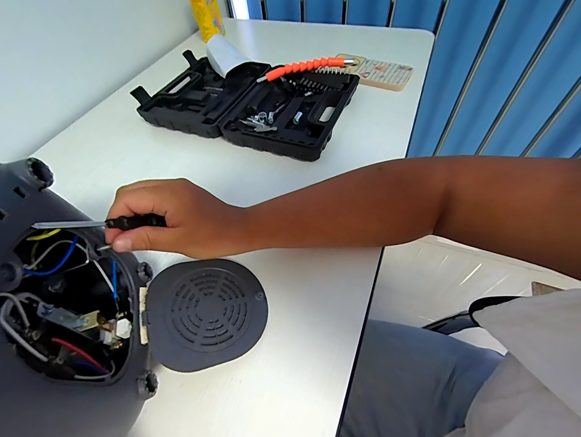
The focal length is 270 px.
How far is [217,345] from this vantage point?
24.4cm

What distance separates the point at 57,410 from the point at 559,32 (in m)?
1.059

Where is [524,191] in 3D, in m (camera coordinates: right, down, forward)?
(0.189, -0.022, 0.221)

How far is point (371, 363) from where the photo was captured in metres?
0.406

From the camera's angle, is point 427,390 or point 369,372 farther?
point 369,372

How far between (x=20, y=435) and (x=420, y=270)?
909 mm

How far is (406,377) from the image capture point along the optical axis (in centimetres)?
38.4

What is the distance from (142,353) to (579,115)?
1137 millimetres

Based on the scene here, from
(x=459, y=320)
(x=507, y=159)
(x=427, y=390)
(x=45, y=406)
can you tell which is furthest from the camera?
(x=459, y=320)

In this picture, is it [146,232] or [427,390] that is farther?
[427,390]

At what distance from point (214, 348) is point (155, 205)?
134mm

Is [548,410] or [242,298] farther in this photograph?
[242,298]

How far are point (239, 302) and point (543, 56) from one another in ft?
3.193

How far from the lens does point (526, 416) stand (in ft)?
0.625

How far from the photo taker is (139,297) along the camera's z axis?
0.800ft

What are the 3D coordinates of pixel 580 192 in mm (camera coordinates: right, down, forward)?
(203, -18, 191)

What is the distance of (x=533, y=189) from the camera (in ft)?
0.708

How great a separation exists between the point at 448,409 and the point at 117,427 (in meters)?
0.363

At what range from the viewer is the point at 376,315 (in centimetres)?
87.1

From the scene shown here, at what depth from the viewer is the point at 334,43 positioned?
2.605ft

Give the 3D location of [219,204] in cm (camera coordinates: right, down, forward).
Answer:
(-6.5, -1.3, 25.1)

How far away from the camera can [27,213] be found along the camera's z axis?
16.0 centimetres

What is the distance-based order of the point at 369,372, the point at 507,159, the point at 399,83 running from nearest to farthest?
the point at 507,159 → the point at 369,372 → the point at 399,83
